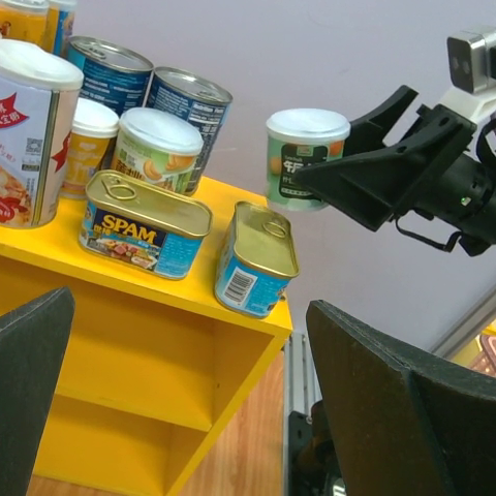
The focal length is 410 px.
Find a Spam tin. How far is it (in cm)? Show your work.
Location: (150, 227)
Opposite edges: (87, 205), (200, 246)
Apparent size = √((200 - 87)² + (246 - 205)²) = 120 px
Actual size ≈ 9.0 cm
Depth = focal length × actual size / apparent size = 410 × 9.0 / 120 = 30.8 cm
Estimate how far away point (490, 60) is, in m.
0.296
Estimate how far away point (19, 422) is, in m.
0.106
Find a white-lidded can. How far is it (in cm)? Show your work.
Location: (306, 136)
Opposite edges: (268, 159), (334, 160)
Apparent size = √((334 - 268)² + (160 - 159)²) = 66 px
Actual size ≈ 5.3 cm
Depth = focal length × actual size / apparent size = 410 × 5.3 / 66 = 32.9 cm
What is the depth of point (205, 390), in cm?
45.1
